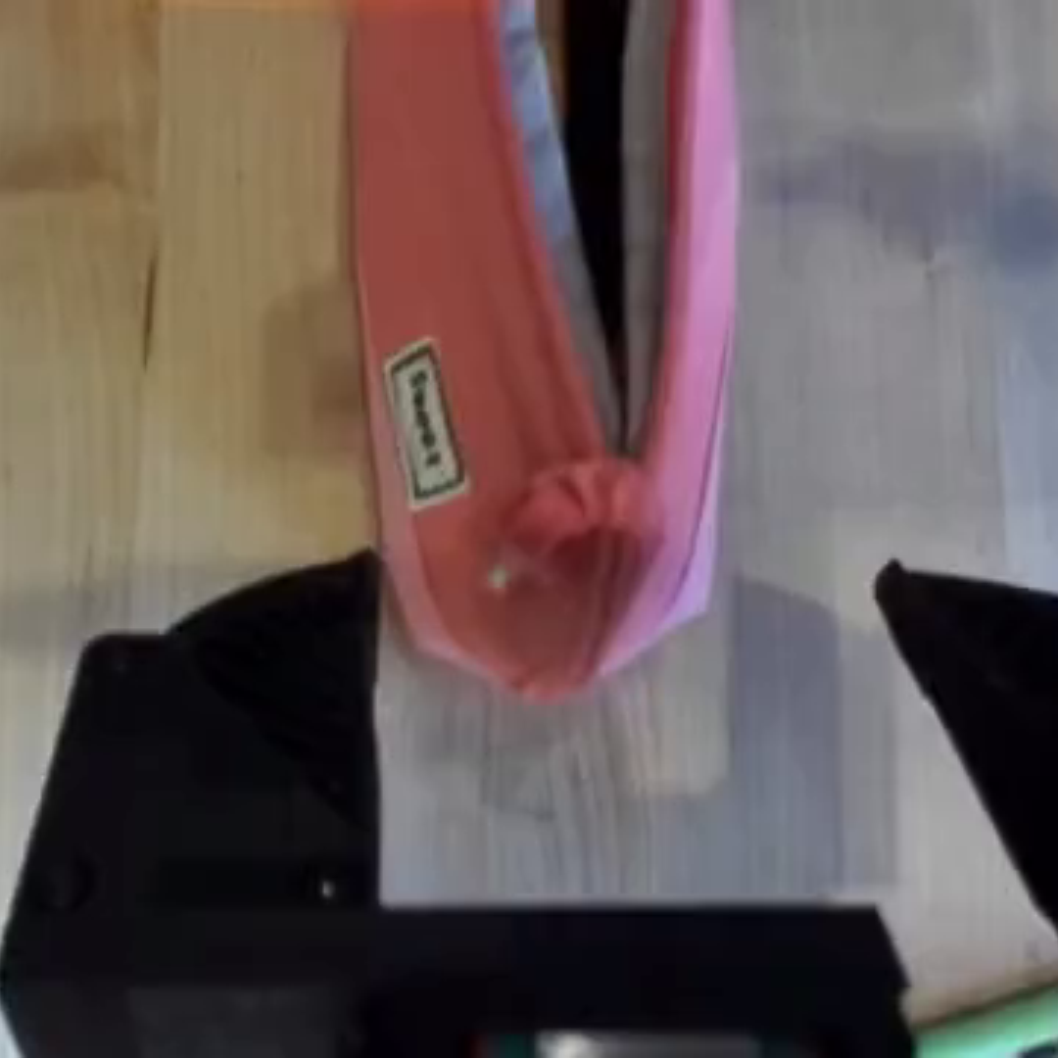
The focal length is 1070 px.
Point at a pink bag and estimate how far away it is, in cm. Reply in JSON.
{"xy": [548, 451], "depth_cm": 20.2}
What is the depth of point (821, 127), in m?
0.300
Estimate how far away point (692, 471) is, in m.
0.198
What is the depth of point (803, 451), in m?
0.286
